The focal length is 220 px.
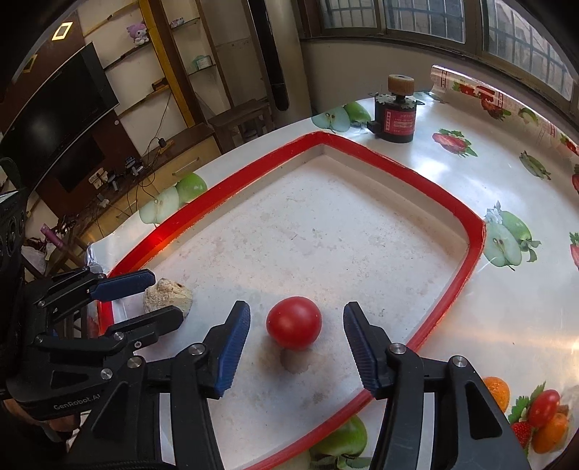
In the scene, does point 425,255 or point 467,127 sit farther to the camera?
point 467,127

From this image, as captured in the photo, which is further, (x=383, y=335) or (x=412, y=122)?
(x=412, y=122)

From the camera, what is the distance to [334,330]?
138mm

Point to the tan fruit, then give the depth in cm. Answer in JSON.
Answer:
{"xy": [168, 295], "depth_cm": 14.1}

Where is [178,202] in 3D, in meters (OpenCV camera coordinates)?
(-0.136, -0.054, 0.232)

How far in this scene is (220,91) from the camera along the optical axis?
148.3 centimetres

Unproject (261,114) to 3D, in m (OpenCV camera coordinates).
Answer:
(-0.220, -0.876, 1.253)

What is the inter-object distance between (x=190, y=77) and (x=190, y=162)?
2.512 feet

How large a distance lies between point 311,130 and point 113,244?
0.297 meters

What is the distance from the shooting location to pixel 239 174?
0.207 m

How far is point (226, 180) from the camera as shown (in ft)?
0.665

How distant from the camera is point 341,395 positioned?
0.370ft

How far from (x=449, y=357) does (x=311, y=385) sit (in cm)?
9.5

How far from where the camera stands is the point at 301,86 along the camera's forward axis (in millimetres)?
1494

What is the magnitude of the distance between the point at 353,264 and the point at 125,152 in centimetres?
208.4

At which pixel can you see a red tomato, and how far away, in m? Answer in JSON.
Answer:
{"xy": [294, 322], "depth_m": 0.119}

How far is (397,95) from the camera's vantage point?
21.0cm

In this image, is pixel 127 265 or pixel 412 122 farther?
pixel 412 122

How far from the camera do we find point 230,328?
0.303 feet
